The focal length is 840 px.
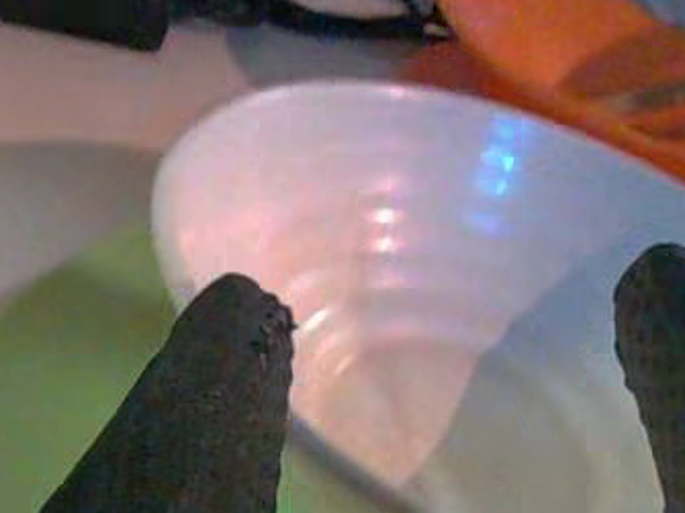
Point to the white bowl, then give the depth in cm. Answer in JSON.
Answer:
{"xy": [412, 234], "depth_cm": 21.4}

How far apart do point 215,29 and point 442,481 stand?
28.6 cm

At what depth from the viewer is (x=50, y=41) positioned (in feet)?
1.196

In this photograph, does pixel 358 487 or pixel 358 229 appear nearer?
pixel 358 487

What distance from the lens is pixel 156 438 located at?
7.1 cm

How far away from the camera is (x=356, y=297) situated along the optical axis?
0.688ft

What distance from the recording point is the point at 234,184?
0.591 feet

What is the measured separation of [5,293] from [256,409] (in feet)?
0.564

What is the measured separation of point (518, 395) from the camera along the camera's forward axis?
0.716 feet

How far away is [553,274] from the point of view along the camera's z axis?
0.714 feet

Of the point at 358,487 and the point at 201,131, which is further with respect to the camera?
the point at 201,131

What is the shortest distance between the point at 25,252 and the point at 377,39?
259 millimetres

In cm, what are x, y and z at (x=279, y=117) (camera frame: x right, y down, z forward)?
(-1.4, -3.1, 18.9)

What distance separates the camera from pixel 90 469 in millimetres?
70

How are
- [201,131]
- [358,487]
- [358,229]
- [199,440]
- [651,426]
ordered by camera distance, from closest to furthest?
1. [199,440]
2. [651,426]
3. [358,487]
4. [201,131]
5. [358,229]

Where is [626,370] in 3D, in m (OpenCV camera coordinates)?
(0.036, 0.015, 0.103)

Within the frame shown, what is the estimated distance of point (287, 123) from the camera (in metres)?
0.191

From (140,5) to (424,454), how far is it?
253 mm
